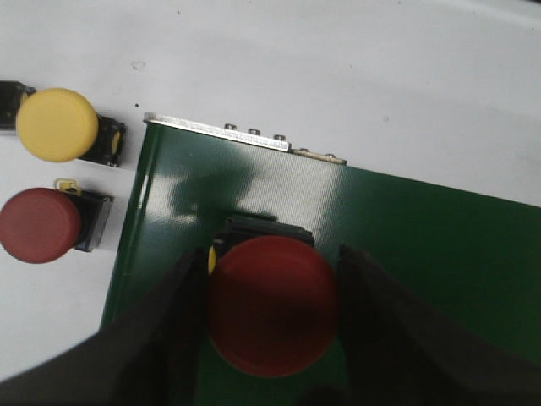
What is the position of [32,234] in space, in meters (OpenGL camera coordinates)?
(-0.120, -0.025, -0.211)

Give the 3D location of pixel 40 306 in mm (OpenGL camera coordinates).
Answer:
(-152, -81, -276)

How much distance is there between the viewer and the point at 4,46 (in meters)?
0.277

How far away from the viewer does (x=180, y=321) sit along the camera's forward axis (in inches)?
3.68

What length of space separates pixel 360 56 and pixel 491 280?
0.573ft

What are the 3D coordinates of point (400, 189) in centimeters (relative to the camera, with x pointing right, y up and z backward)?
(7.4, -0.3, -23.7)

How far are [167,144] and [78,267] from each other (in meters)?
0.122

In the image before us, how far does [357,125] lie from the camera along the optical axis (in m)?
0.304

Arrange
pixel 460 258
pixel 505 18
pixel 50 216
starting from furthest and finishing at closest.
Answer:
pixel 505 18
pixel 460 258
pixel 50 216

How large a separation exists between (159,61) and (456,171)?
230mm

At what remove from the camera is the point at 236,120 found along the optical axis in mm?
294

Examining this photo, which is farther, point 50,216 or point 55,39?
point 55,39

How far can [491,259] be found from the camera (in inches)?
9.51

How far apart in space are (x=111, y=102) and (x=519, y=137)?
30.1 centimetres

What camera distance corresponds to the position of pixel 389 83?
30.9 centimetres

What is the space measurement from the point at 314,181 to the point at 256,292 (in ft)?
0.411

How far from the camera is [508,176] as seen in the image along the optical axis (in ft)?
1.037

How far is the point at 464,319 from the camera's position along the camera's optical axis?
0.782 ft

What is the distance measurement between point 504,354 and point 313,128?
24.1 centimetres

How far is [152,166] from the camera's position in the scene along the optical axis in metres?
0.221

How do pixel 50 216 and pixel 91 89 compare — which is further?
pixel 91 89

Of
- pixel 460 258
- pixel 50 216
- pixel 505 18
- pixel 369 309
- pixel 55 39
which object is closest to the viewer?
pixel 369 309

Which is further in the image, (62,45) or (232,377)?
(62,45)
